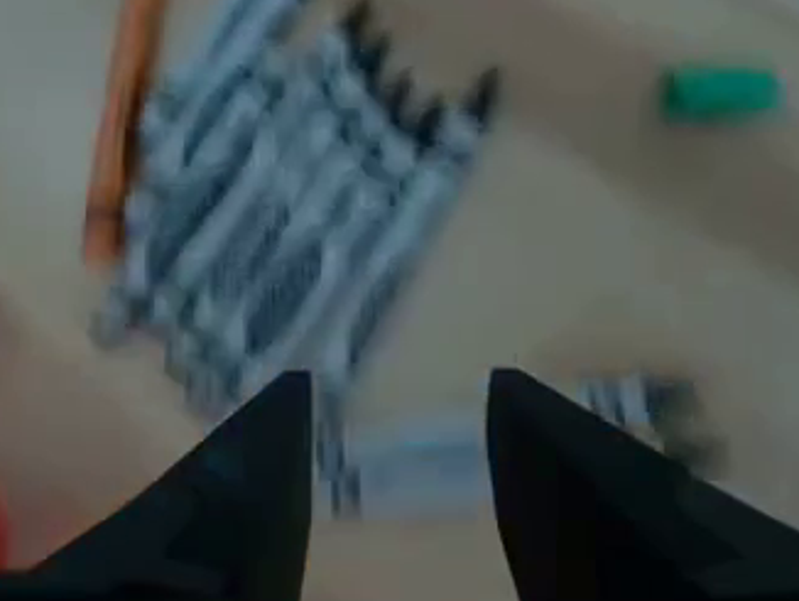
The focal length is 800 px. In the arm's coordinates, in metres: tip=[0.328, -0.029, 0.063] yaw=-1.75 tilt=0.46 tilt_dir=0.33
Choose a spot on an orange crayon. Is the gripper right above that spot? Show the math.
Orange crayon: pixel (121, 79)
Where the gripper would land: (452, 355)
Error right in the picture ~ -0.080 m
Error up in the picture ~ 0.065 m
Picture right, in the arm's axes = (cos(yaw), sin(yaw)) = (cos(-1.75), sin(-1.75)) = (-0.178, -0.984)
Picture up, in the arm's axes = (-sin(yaw), cos(yaw)) = (0.984, -0.178)
Move = error right * picture right + error up * picture up = -0.080 * (-0.178, -0.984) + 0.065 * (0.984, -0.178) = (0.078, 0.067) m
Target = tip + move = (0.328, -0.029) + (0.078, 0.067) = (0.406, 0.038) m
Distance to move = sqrt(0.078**2 + 0.067**2) = 0.103 m
Lined up (within 0.02 m)? 0.103 >= 0.02, so no
